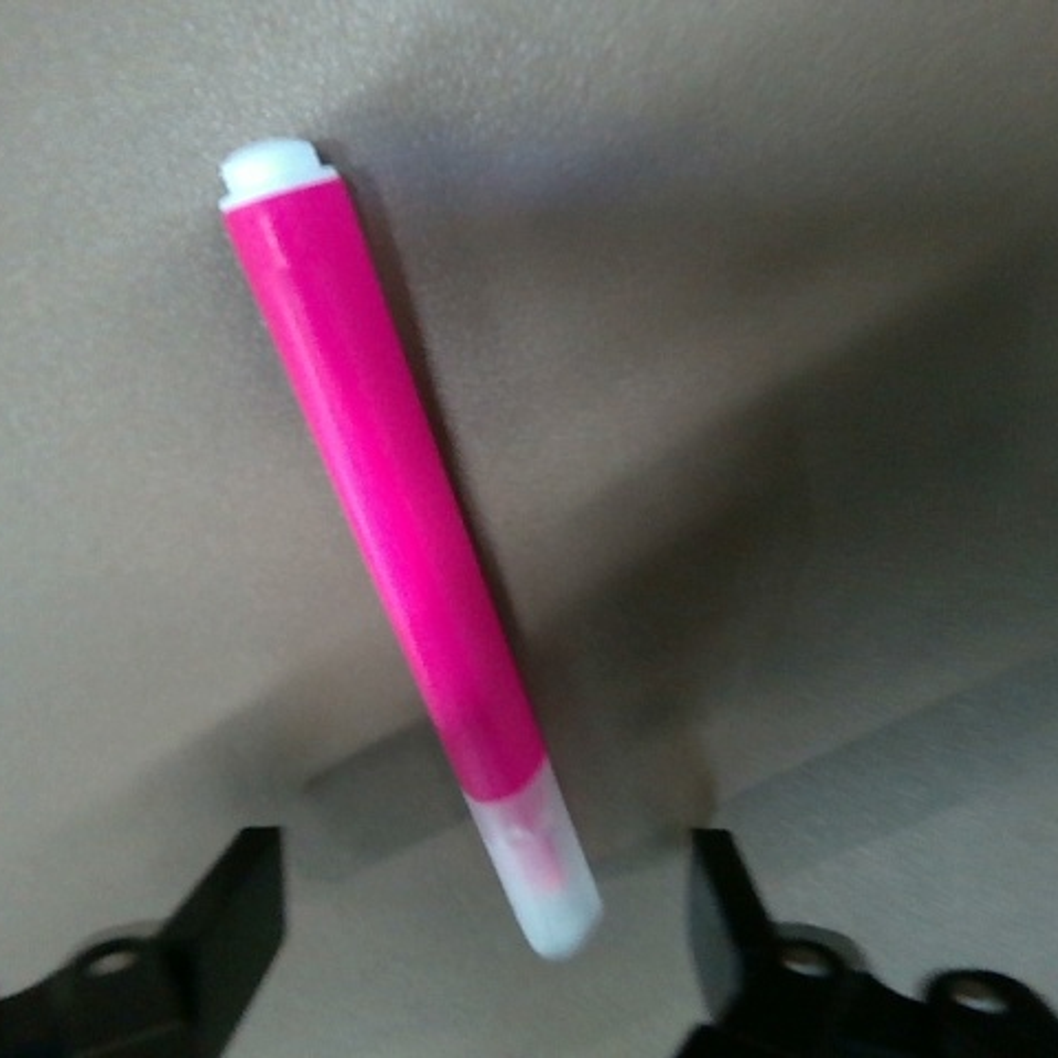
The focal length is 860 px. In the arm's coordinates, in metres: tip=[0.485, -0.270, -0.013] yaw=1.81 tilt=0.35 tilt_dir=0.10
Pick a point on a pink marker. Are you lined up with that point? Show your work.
Pink marker: pixel (406, 532)
Going straight down, the gripper lands at: (486, 861)
Offset right in the image: about -0.006 m
Offset up in the image: about 0.078 m
Image right, in the arm's axes = (cos(yaw), sin(yaw)) = (cos(1.81), sin(1.81)) = (-0.237, 0.972)
Image up, in the arm's axes = (-sin(yaw), cos(yaw)) = (-0.972, -0.237)
Move = offset right * image right + offset up * image up = -0.006 * (-0.237, 0.972) + 0.078 * (-0.972, -0.237) = (-0.074, -0.024) m
Target = tip + move = (0.485, -0.270) + (-0.074, -0.024) = (0.411, -0.294) m
Length of the move = sqrt((-0.074)^2 + (-0.024)^2) = 0.078 m
Lined up (within 0.02 m)? 0.078 >= 0.02, so no
